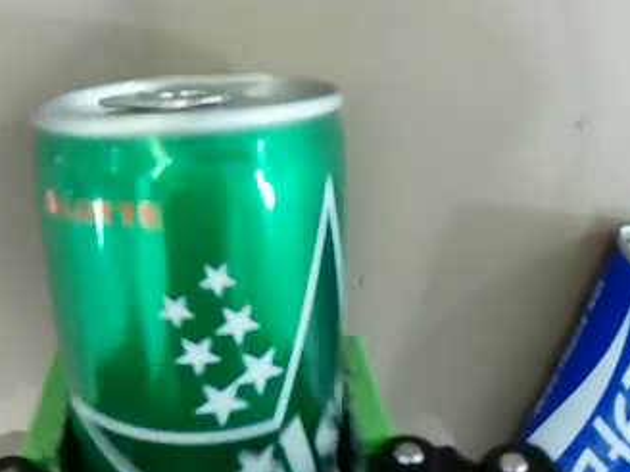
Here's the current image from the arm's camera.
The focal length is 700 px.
between the blue can at pixel x=621, y=423 and the spot at x=306, y=0 which is further from camera
Answer: the blue can at pixel x=621, y=423
is the camera less than 20 cm away from the green can at pixel x=189, y=336
(yes/no)
Answer: yes
depth of the spot at x=387, y=377
A rough figure will do.
Answer: 18 cm
